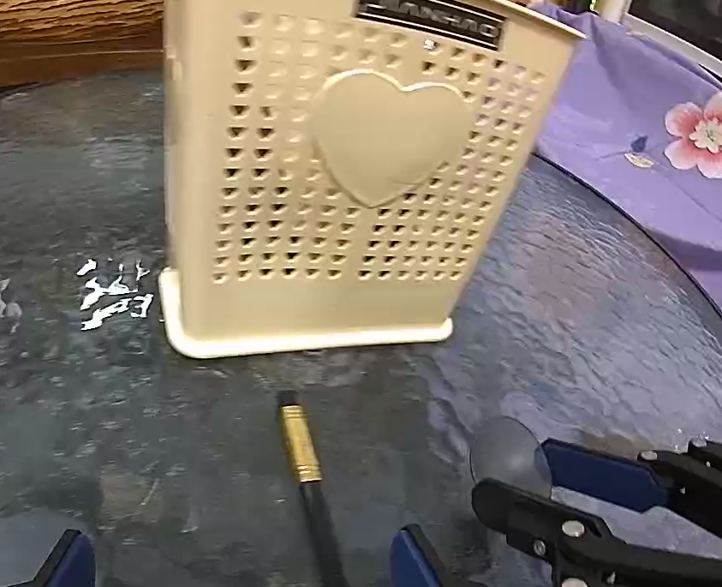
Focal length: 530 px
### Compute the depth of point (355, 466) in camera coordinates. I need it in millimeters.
184 millimeters

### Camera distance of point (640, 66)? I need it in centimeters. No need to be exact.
81 centimeters

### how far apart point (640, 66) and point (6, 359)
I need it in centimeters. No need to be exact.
103 centimeters

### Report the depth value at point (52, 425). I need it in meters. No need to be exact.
0.16 meters

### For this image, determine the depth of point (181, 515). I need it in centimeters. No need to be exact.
15 centimeters

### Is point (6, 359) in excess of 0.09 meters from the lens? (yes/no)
Yes

